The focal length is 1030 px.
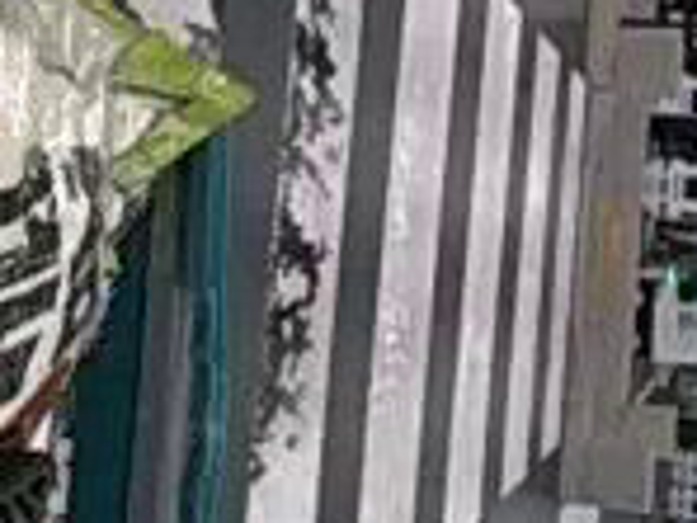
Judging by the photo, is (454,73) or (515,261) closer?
(454,73)

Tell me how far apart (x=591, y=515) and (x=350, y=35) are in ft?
19.320

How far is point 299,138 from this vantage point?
2455 mm

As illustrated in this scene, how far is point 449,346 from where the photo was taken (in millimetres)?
3817

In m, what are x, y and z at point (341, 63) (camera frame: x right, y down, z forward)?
(-0.014, -0.519, 2.646)

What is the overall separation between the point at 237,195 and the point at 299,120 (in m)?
0.330

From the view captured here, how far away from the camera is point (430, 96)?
3.353 m

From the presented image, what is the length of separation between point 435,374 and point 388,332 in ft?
1.857

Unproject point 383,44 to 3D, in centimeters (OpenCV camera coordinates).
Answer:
(10.7, -62.9, 291.7)

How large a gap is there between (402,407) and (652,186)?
5.860m

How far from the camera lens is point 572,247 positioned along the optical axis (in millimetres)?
6057

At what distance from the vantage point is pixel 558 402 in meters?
6.029

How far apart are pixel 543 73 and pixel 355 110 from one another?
240.8 cm

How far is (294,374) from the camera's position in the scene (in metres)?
2.575

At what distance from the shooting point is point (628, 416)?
24.785ft

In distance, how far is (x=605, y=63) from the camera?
19.836ft

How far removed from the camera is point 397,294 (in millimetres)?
3238

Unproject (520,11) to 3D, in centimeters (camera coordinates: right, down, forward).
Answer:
(76.5, -110.8, 440.6)

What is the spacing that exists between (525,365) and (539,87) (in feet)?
4.522
